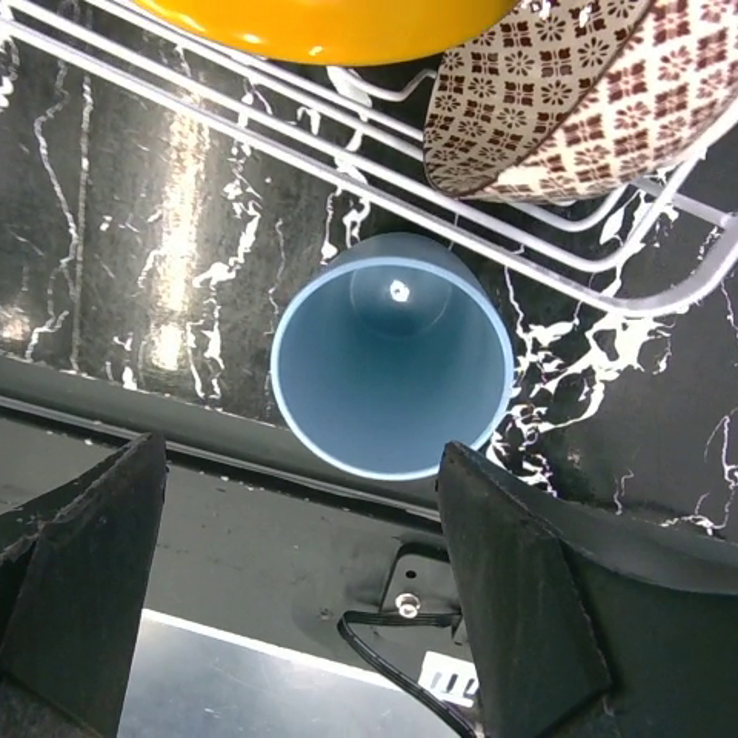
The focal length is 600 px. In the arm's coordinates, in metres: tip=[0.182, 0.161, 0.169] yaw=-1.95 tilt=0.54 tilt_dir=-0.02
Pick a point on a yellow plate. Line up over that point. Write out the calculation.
Yellow plate: at (308, 31)
Going straight down, the gripper lands at: (366, 299)
Error right in the image ~ -0.003 m
Error up in the image ~ 0.097 m
Image right, in the arm's axes = (cos(yaw), sin(yaw)) = (cos(-1.95), sin(-1.95)) = (-0.370, -0.929)
Image up, in the arm's axes = (-sin(yaw), cos(yaw)) = (0.929, -0.370)
Move = error right * image right + error up * image up = -0.003 * (-0.370, -0.929) + 0.097 * (0.929, -0.370) = (0.091, -0.033) m
Goal = tip + move = (0.182, 0.161) + (0.091, -0.033) = (0.273, 0.128) m
Distance to move = sqrt(0.091**2 + (-0.033)**2) = 0.097 m
Already lined up (within 0.02 m)? 0.097 >= 0.02, so no
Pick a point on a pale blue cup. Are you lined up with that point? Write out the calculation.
Pale blue cup: at (391, 362)
Going straight down, the gripper lands at: (366, 299)
Error right in the image ~ 0.015 m
Error up in the image ~ -0.024 m
Image right, in the arm's axes = (cos(yaw), sin(yaw)) = (cos(-1.95), sin(-1.95)) = (-0.370, -0.929)
Image up, in the arm's axes = (-sin(yaw), cos(yaw)) = (0.929, -0.370)
Move = error right * image right + error up * image up = 0.015 * (-0.370, -0.929) + (-0.024) * (0.929, -0.370) = (-0.028, -0.005) m
Goal = tip + move = (0.182, 0.161) + (-0.028, -0.005) = (0.154, 0.156) m
Distance to move = sqrt((-0.028)**2 + (-0.005)**2) = 0.028 m
Lined up (within 0.02 m)? 0.028 >= 0.02, so no
